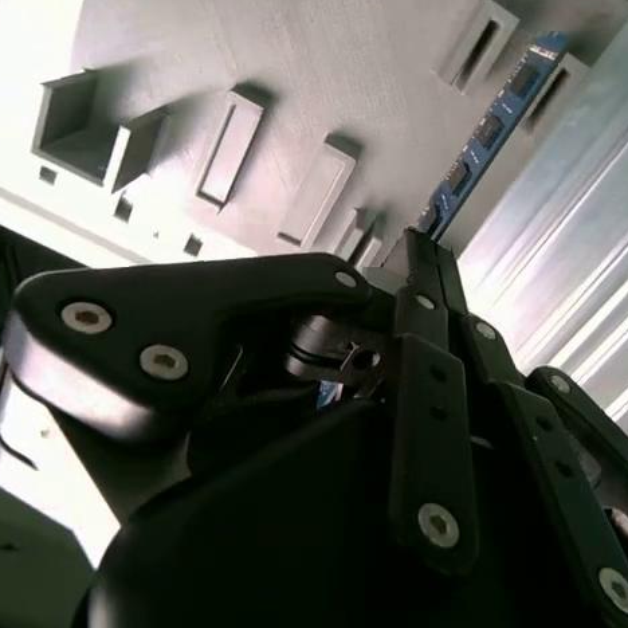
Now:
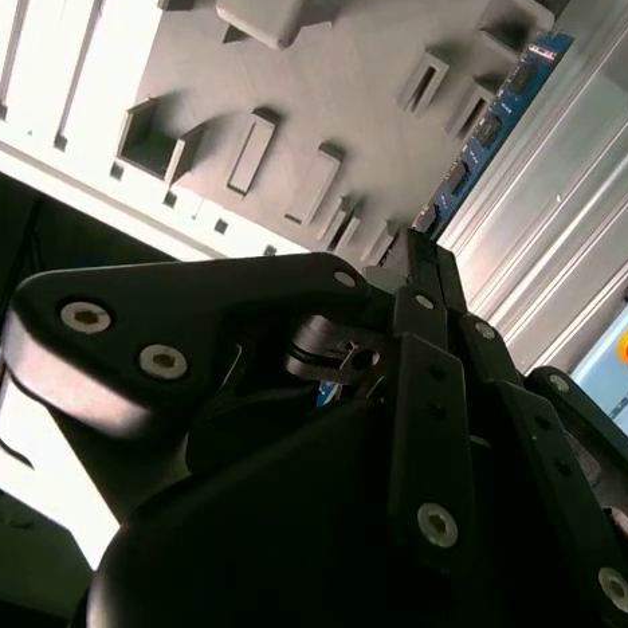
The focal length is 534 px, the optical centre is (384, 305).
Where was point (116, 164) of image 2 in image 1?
[42, 163]
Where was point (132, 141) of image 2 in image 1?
[57, 130]
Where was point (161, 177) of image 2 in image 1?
[98, 182]
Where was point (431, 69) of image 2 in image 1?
[492, 24]
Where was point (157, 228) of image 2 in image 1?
[110, 250]
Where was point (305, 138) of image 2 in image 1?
[306, 127]
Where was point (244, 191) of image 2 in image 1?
[222, 200]
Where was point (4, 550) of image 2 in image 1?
out of view
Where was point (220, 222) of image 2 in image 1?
[192, 240]
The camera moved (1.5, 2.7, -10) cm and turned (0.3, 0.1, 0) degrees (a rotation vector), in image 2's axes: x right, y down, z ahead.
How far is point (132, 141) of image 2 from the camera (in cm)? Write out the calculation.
In image 1: (57, 130)
Lens distortion: small
Without the rotation = (57, 130) rotated by (-0.3, -0.1, 0) degrees = (56, 133)
Parallax in x = 56 − 132 = -76 px
Pixels from centre = 56 − 384 = -328 px
Depth = (focal length × move right − pixels from centre × move ahead) / parallax = (534 × 1.5 − (-328) × (-10)) / (-76) = (801 − 3280) / (-76) = -2479 / (-76) = 32.6 cm
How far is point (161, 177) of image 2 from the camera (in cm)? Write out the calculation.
In image 1: (98, 182)
Lens distortion: small
Without the rotation = (98, 182) rotated by (-0.3, -0.1, 0) degrees = (97, 185)
Parallax in x = 97 − 161 = -64 px
Pixels from centre = 97 − 384 = -287 px
Depth = (focal length × move right − pixels from centre × move ahead) / parallax = (534 × 1.5 − (-287) × (-10)) / (-64) = (801 − 2870) / (-64) = -2069 / (-64) = 32.3 cm
